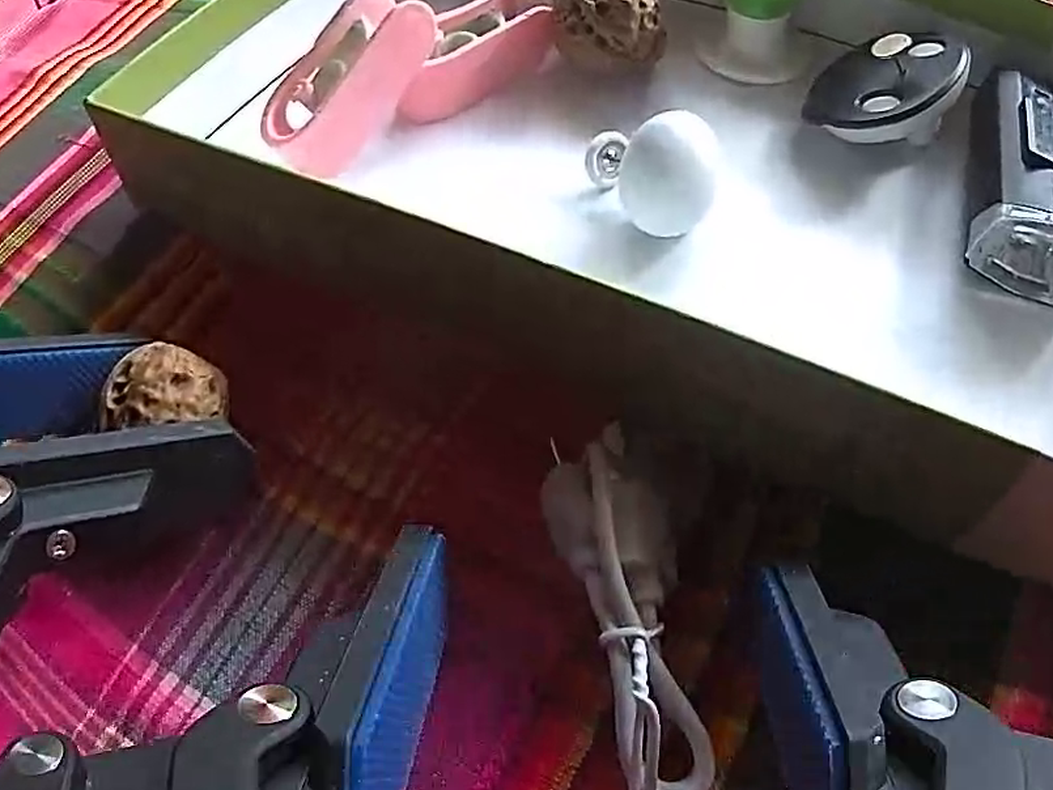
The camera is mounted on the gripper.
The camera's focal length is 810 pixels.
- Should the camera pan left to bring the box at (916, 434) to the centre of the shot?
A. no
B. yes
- A.
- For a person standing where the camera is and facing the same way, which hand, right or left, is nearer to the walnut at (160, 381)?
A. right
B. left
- B.
